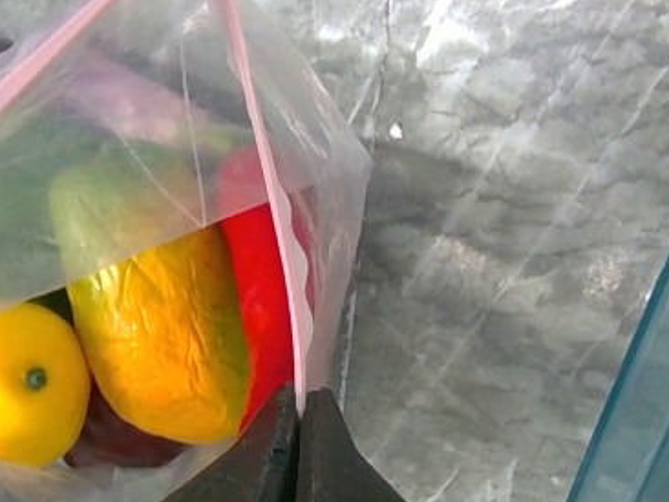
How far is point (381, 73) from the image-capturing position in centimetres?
25.7

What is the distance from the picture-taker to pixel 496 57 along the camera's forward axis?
0.762ft

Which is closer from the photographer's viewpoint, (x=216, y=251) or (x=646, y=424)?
(x=646, y=424)

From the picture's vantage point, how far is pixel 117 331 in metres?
0.219

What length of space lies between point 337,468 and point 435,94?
0.175m

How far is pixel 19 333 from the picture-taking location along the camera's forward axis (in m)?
0.223

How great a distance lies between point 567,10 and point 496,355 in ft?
0.375

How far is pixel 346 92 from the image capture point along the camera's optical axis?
26.7 centimetres

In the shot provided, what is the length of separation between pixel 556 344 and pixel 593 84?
84 mm

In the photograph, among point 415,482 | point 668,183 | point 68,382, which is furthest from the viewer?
point 415,482

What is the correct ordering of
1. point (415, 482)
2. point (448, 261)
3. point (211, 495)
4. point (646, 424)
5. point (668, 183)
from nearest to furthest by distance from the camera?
point (211, 495)
point (646, 424)
point (668, 183)
point (448, 261)
point (415, 482)

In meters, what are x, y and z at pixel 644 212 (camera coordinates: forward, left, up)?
(0.215, -0.092, 0.011)

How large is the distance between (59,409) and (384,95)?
154mm

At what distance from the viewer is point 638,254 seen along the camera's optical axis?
0.716 feet

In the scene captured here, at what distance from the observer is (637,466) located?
0.156 m

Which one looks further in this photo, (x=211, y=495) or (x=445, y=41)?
(x=445, y=41)

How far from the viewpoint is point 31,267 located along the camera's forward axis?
223 millimetres

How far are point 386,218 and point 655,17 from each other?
0.354ft

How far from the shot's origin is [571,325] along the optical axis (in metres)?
0.235

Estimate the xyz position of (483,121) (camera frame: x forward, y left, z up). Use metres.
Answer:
(0.239, -0.048, 0.042)

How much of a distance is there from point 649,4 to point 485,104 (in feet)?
0.180

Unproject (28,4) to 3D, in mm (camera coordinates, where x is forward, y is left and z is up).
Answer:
(364, 152, 121)

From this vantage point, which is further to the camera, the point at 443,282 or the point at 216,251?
the point at 443,282
